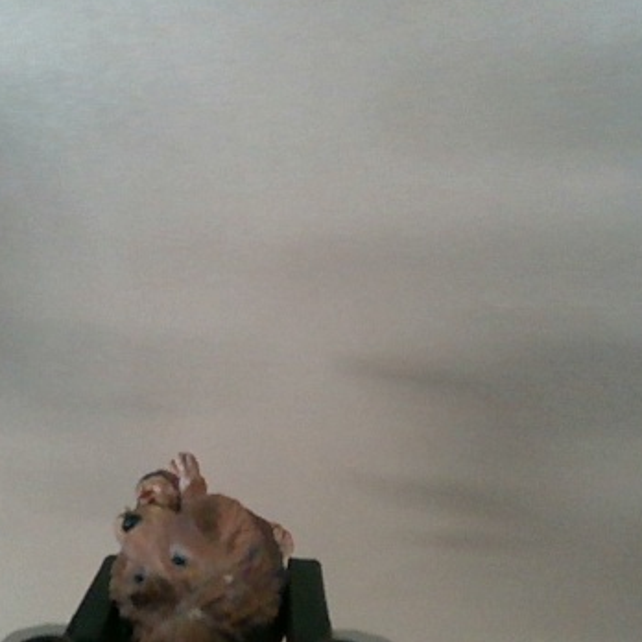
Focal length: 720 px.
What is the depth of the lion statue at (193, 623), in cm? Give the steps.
Actual span ~ 2.9 cm
Opposite edges: (121, 616), (277, 631)
Span in pixels = sqrt((277 - 121)**2 + (631 - 616)**2) = 157 px
Distance = focal length * actual span / span in pixels = 720 * 2.9 / 157 = 13.3 cm
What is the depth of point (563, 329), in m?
0.265
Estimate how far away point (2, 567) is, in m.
0.364
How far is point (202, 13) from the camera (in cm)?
24.6
